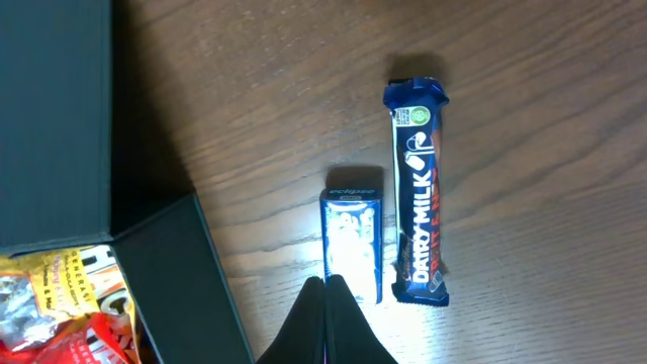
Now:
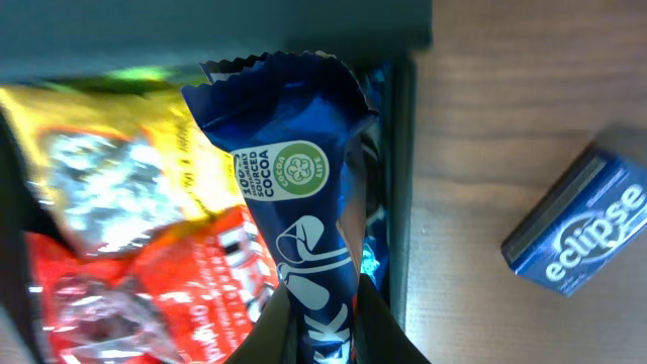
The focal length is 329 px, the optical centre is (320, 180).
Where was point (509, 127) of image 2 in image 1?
[274, 206]
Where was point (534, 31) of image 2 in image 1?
[251, 145]
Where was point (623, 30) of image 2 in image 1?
[301, 128]
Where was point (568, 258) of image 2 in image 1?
hidden
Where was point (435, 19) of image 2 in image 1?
[194, 158]
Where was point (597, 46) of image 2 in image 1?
[293, 141]
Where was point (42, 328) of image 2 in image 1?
out of view
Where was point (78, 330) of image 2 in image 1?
out of view
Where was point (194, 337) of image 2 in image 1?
out of view
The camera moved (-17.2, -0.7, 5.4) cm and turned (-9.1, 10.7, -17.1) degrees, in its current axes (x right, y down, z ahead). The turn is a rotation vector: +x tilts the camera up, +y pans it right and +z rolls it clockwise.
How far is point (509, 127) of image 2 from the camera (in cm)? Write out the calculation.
Same point in image 1: (274, 206)
Lens distortion: small
Corrected for the turn = (274, 206) rotated by (9.1, -10.7, 17.1) degrees = (211, 129)
Parallax in x = 211 - 509 = -298 px
Pixels from centre = 211 - 320 = -109 px
Depth = (focal length × move right - pixels from centre × move ahead) / parallax = (329 × (-17.2) - (-109) × 5.4) / (-298) = (-5658.8 - (-588.6)) / (-298) = -5070.2 / (-298) = 17.0 cm
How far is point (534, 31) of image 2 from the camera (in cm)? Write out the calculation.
Same point in image 1: (251, 145)
Lens distortion: small
Corrected for the turn = (251, 145) rotated by (9.1, -10.7, 17.1) degrees = (204, 57)
Parallax in x = 204 - 534 = -330 px
Pixels from centre = 204 - 320 = -116 px
Depth = (focal length × move right - pixels from centre × move ahead) / parallax = (329 × (-17.2) - (-116) × 5.4) / (-330) = (-5658.8 - (-626.4)) / (-330) = -5032.4 / (-330) = 15.2 cm
